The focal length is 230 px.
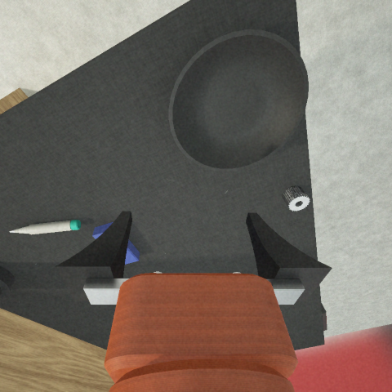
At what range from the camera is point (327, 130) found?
124.3 centimetres

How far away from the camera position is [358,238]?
1.958 metres

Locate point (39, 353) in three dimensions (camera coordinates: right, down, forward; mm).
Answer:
(-451, 456, 621)

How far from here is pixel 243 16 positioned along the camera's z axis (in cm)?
16.1

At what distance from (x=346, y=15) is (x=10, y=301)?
1383 mm

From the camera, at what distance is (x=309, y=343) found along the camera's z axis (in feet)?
2.380

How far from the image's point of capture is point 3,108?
0.799 metres

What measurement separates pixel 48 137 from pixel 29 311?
15.48 inches

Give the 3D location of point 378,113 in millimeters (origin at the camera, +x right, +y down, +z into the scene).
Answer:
(929, -420, 1218)

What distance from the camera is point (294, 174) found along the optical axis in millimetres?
263

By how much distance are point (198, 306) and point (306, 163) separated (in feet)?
0.733

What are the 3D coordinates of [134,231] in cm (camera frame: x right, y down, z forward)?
(-8.2, 4.7, 29.6)

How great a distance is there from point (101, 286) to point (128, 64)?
15.9 cm

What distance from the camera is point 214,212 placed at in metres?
0.290

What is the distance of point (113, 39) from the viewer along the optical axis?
85.5 centimetres

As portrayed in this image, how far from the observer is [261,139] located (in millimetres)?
216
